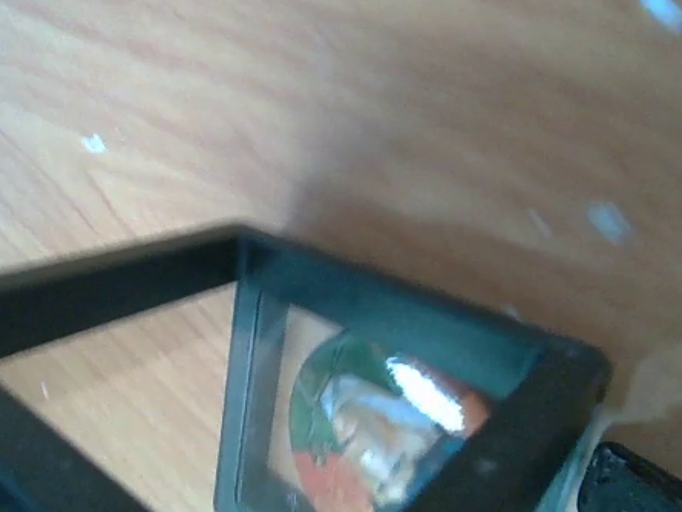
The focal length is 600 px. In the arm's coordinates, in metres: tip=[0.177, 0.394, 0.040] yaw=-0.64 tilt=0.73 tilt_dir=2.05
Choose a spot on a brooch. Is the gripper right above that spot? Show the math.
Brooch: at (383, 433)
Where the gripper would land: (380, 403)
Error right in the image: about 0.001 m
Error up in the image: about -0.006 m
Image right, in the arm's axes = (cos(yaw), sin(yaw)) = (cos(-0.64), sin(-0.64)) = (0.802, -0.597)
Image up, in the arm's axes = (-sin(yaw), cos(yaw)) = (0.597, 0.802)
Move = error right * image right + error up * image up = 0.001 * (0.802, -0.597) + (-0.006) * (0.597, 0.802) = (-0.003, -0.005) m
New position = tip + move = (0.177, 0.394) + (-0.003, -0.005) = (0.174, 0.389) m
Distance to move = sqrt((-0.003)^2 + (-0.005)^2) = 0.006 m
Lined up (within 0.02 m)? 0.006 < 0.02, so yes
